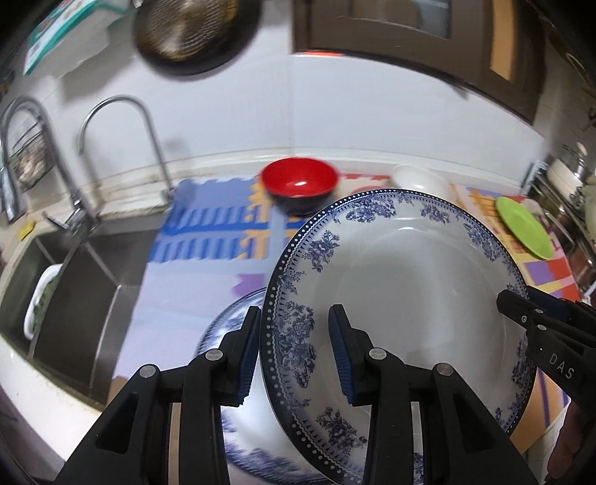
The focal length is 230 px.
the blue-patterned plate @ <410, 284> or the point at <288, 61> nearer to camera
The blue-patterned plate @ <410, 284>
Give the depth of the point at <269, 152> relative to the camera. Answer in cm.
Approx. 39.4 centimeters
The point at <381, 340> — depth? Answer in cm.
Approx. 11.9 centimeters
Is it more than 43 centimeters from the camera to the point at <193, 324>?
No
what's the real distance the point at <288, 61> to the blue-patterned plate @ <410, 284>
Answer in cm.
Approx. 35.8 centimeters
